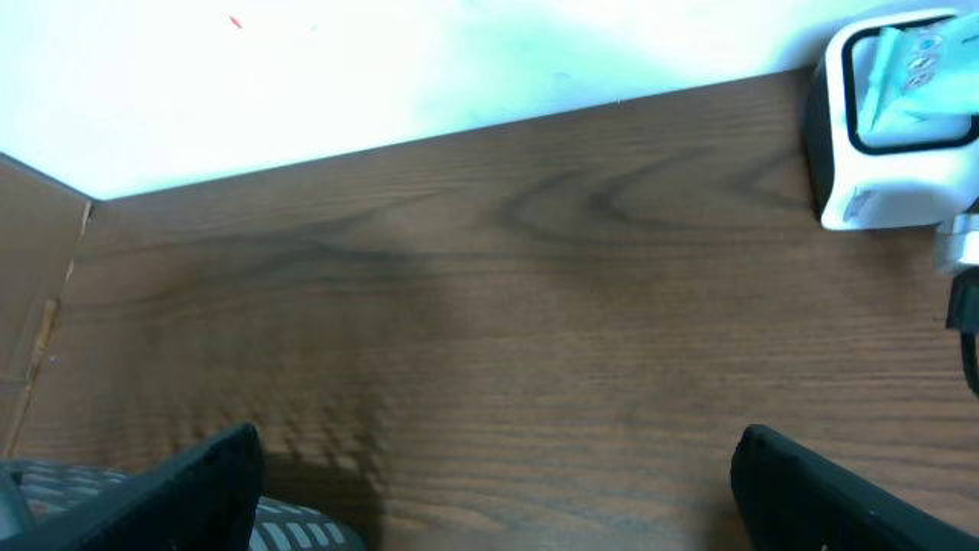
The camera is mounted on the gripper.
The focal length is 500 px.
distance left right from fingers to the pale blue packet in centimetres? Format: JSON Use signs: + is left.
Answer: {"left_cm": -27.0}
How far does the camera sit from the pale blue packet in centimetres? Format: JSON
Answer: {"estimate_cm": 30.7}
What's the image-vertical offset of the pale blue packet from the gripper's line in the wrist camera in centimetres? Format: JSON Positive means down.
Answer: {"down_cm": -5.8}
